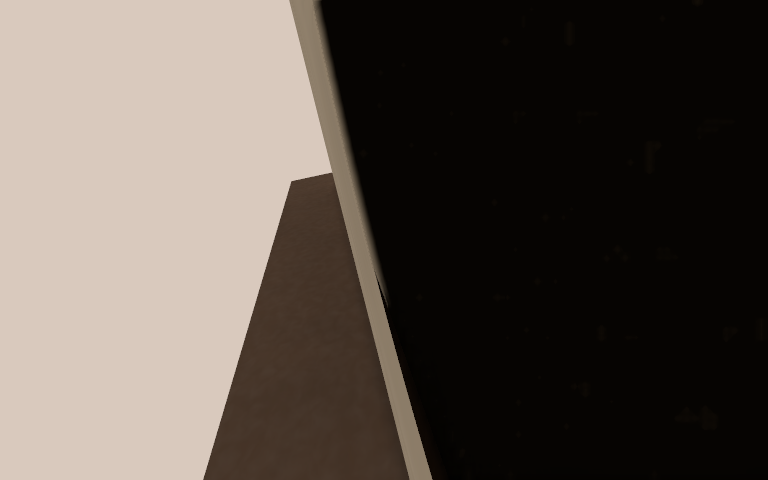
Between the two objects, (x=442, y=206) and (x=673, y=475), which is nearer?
(x=673, y=475)

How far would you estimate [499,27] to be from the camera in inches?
4.57

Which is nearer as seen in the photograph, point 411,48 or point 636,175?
point 636,175

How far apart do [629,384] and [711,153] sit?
78 mm

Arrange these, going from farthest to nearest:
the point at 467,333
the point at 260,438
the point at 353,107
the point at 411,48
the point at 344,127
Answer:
the point at 344,127, the point at 260,438, the point at 353,107, the point at 467,333, the point at 411,48

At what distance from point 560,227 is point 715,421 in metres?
0.066

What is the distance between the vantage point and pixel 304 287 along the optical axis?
129.1 centimetres

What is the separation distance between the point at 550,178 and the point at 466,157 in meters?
0.069

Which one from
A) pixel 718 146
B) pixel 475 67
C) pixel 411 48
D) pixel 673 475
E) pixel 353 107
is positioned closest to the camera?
pixel 718 146

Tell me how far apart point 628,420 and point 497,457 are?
0.655ft

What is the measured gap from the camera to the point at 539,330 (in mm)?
141

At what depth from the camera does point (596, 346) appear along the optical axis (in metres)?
0.107

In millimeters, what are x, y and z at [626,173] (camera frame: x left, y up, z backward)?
(-70, 19, -80)

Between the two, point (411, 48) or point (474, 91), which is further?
point (411, 48)

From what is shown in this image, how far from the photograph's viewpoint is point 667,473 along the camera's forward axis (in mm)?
91

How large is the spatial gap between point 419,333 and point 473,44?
45.1 cm

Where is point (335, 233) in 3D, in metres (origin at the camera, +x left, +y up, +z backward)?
(0.303, 0.041, -1.754)

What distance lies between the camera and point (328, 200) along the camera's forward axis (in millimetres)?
2352

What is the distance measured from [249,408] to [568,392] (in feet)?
3.018

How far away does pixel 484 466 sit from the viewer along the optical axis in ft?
0.985

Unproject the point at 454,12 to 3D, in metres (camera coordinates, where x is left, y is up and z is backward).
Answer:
(-0.037, 0.118, -0.146)

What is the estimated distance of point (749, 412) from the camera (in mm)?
66

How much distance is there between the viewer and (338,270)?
1.372m
